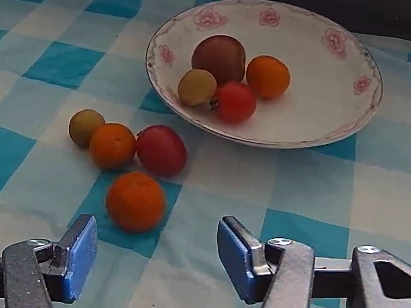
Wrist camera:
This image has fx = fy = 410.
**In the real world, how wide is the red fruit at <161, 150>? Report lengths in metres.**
Looks like 0.029 metres.

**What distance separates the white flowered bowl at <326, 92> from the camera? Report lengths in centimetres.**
Around 29.8 centimetres.

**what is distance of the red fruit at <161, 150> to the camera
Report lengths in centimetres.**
25.0 centimetres from the camera.

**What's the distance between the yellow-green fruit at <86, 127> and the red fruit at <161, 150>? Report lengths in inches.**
Just about 2.2 inches.

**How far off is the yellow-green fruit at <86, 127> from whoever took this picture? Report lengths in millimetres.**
It's 272 millimetres away.

